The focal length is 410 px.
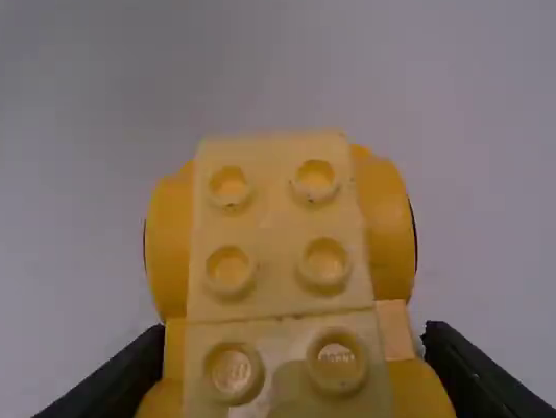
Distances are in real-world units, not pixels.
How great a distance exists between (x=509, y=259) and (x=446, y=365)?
5.2 cm

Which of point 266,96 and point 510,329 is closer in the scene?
point 510,329

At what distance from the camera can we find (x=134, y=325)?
4.53 inches

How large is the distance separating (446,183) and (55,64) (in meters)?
0.148

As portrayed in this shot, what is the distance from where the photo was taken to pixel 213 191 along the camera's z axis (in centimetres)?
7.5

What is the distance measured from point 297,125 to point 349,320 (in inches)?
3.40

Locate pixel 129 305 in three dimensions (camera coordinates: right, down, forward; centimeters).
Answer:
(-4.2, 2.7, 11.7)

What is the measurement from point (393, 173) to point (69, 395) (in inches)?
2.74

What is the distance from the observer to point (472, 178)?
0.126m

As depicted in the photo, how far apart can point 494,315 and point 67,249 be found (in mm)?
125

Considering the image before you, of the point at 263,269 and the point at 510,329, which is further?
the point at 510,329

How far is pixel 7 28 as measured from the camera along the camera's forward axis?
164 mm

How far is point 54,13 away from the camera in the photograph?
166 mm

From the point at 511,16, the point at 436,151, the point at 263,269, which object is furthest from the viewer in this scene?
the point at 511,16

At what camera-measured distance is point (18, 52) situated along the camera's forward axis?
159 mm

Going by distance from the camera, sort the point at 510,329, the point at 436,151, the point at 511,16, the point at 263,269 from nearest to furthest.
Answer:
the point at 263,269, the point at 510,329, the point at 436,151, the point at 511,16

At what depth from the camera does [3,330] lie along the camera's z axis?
117 mm

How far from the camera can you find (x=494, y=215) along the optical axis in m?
0.120

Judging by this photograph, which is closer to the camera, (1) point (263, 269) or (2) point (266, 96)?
(1) point (263, 269)

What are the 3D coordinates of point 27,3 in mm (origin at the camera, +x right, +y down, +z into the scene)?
(-103, -85, 170)

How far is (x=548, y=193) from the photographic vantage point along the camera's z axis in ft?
0.400

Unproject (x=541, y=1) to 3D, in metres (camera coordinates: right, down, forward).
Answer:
(0.105, -0.083, 0.154)
